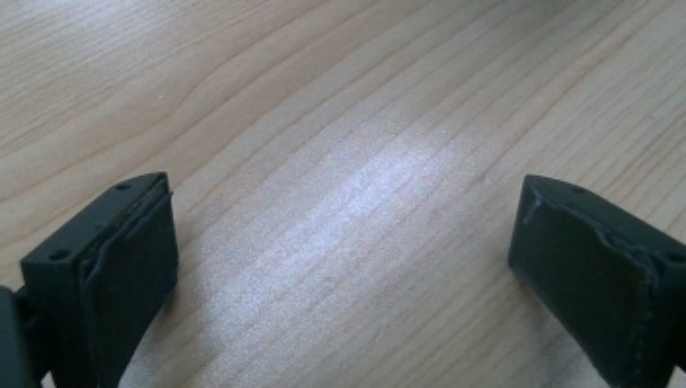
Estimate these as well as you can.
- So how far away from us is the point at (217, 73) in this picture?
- About 12.6cm
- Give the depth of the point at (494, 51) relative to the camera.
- About 13.7cm
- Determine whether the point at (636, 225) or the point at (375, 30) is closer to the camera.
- The point at (636, 225)
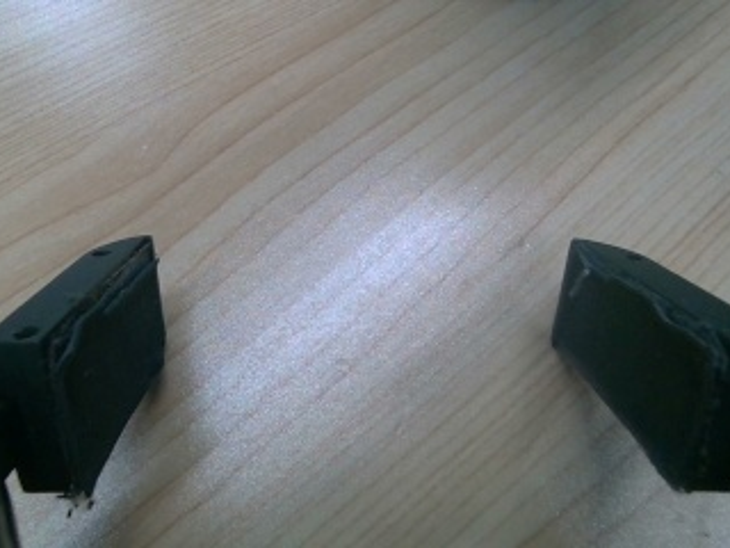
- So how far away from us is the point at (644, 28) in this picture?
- About 15.1cm
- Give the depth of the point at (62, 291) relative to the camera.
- About 6.6cm
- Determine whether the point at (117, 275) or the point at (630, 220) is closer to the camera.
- The point at (117, 275)
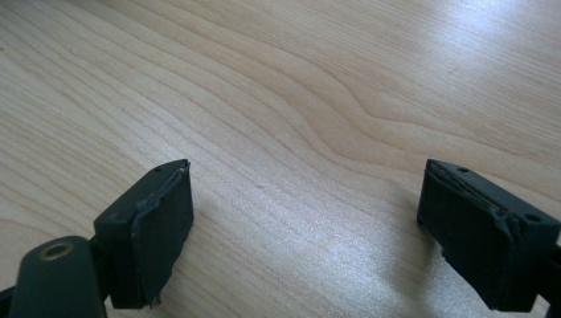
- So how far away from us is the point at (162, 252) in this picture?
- About 7.0cm
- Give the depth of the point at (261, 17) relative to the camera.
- About 15.6cm
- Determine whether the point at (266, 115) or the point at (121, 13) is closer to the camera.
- The point at (266, 115)
